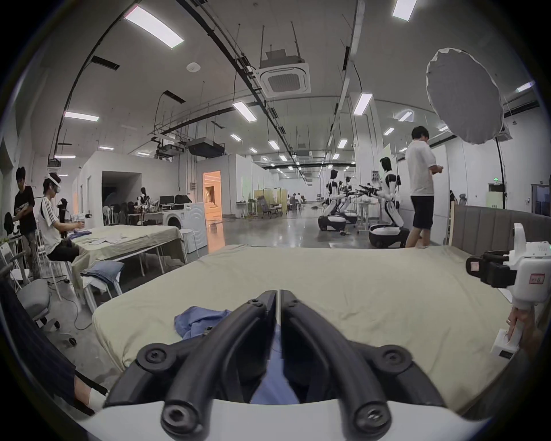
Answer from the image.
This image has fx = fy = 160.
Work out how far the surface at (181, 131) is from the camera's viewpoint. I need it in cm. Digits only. 623
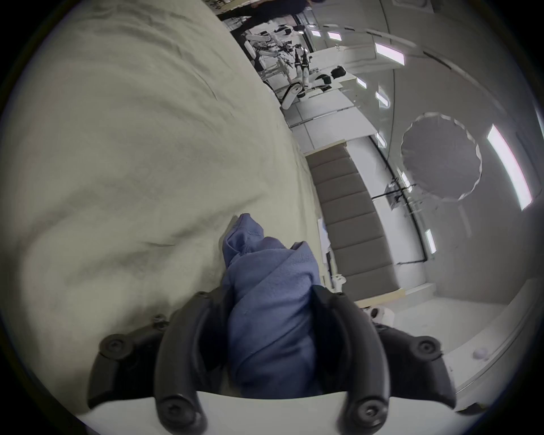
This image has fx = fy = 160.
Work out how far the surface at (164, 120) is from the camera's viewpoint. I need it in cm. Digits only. 9
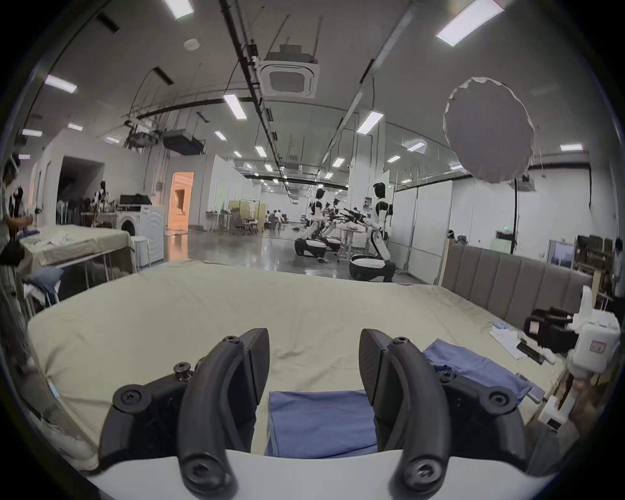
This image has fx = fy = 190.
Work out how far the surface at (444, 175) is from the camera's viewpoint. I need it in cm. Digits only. 736
